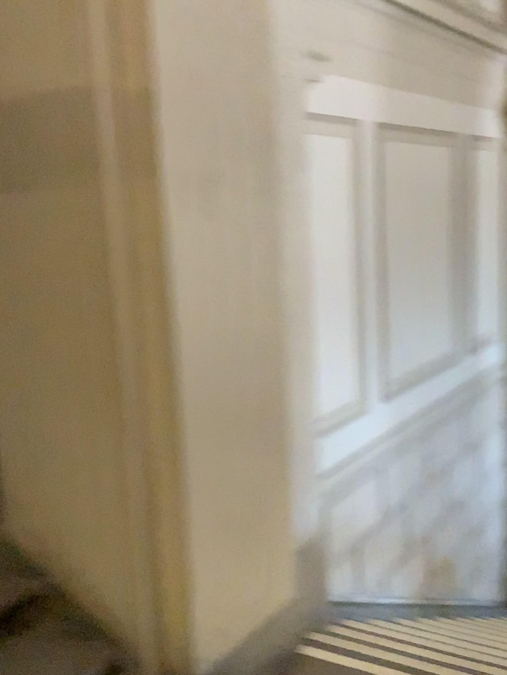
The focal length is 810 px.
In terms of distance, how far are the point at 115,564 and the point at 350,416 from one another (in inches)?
76.5

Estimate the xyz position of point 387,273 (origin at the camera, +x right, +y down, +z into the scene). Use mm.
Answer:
(715, -341, 4296)

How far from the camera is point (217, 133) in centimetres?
223

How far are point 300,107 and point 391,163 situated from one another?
1.38m

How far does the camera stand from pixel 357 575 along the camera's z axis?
415 centimetres

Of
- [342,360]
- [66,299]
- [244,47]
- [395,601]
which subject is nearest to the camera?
[66,299]

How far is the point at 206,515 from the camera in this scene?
2.27 m

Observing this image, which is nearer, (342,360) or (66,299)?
(66,299)

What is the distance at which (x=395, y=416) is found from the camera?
14.6 ft

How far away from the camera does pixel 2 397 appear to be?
2389 millimetres

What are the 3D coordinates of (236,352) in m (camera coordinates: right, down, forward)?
(-0.05, 0.04, 2.36)

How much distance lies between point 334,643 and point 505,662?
698 mm

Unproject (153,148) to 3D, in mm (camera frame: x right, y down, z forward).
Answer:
(-253, -479, 2073)

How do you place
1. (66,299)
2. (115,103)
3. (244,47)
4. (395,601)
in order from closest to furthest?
1. (115,103)
2. (66,299)
3. (244,47)
4. (395,601)

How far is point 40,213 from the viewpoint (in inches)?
86.0

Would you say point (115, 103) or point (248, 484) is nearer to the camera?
point (115, 103)

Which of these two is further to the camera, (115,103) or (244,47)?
(244,47)

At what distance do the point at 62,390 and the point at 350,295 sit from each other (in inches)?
76.4

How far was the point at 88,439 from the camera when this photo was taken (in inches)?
87.3

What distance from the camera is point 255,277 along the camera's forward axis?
2430 mm

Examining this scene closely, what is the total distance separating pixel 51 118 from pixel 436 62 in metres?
3.31

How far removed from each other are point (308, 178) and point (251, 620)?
1.66 m

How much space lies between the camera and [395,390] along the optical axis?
446 centimetres
